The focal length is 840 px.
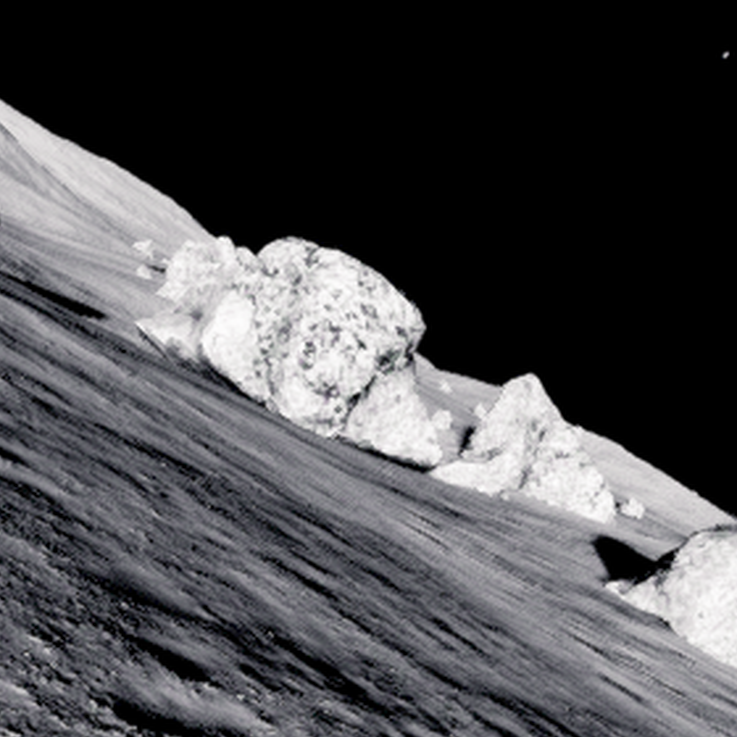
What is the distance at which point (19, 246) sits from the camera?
70976 mm

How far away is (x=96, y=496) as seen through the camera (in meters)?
9.46

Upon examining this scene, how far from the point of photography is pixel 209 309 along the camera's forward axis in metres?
40.7

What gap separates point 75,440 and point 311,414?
81.2 ft

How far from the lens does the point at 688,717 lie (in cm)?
1548

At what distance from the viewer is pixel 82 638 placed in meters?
5.67

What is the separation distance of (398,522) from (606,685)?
8.02m

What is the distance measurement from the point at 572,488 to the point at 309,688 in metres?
44.5

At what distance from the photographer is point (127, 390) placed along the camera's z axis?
18.9 metres

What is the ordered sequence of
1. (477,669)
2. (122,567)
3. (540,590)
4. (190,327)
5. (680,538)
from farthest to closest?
(680,538)
(190,327)
(540,590)
(477,669)
(122,567)

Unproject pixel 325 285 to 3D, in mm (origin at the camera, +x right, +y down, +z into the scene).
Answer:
(-1435, -3044, 36592)

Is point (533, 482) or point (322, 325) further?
point (533, 482)

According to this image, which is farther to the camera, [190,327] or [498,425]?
[498,425]

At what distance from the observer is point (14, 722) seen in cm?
428

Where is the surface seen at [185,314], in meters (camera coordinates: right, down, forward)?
(-8.03, -2.04, 43.04)

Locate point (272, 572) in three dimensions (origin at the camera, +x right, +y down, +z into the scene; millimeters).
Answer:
(-1103, 2458, 10156)

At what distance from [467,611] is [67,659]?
406 inches

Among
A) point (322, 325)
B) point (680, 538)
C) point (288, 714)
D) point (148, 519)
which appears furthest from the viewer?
point (680, 538)

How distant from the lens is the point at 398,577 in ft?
47.2

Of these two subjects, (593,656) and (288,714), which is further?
(593,656)

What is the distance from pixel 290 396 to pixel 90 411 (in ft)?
72.2

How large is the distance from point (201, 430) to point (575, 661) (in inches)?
365

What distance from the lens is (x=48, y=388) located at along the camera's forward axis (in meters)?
14.3
